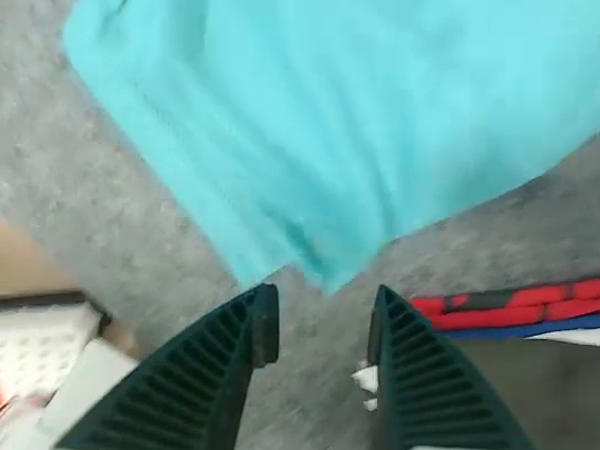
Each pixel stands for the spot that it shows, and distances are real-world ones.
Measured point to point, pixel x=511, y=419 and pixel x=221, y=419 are 2.0 inches apart.
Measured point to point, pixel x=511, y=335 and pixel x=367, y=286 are 2.5 inches apart.
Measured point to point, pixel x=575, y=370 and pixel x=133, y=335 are 7.3 inches apart.
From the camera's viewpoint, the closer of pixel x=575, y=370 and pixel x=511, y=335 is pixel x=575, y=370.
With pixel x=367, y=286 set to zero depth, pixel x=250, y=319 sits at -4.0 inches.
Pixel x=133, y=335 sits 9.6 inches from the camera.
